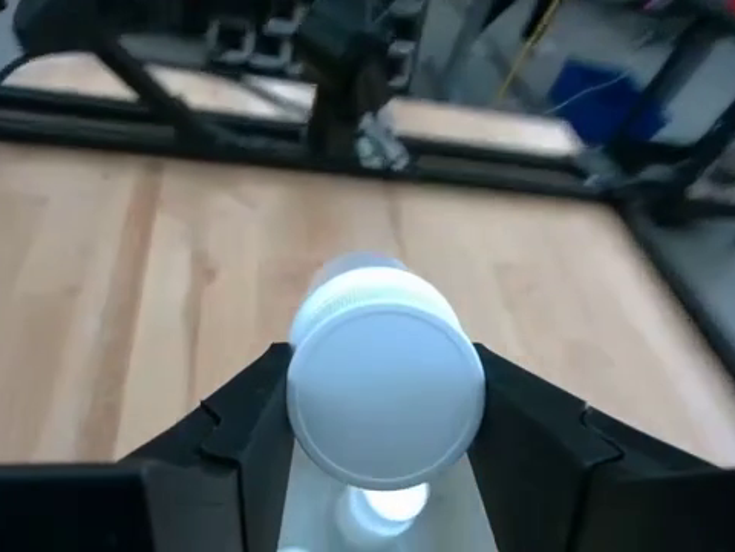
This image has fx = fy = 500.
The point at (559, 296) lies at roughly 511mm from the camera.
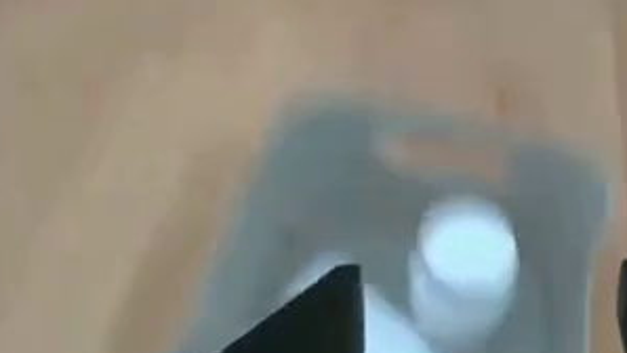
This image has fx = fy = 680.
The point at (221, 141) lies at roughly 380mm from the camera.
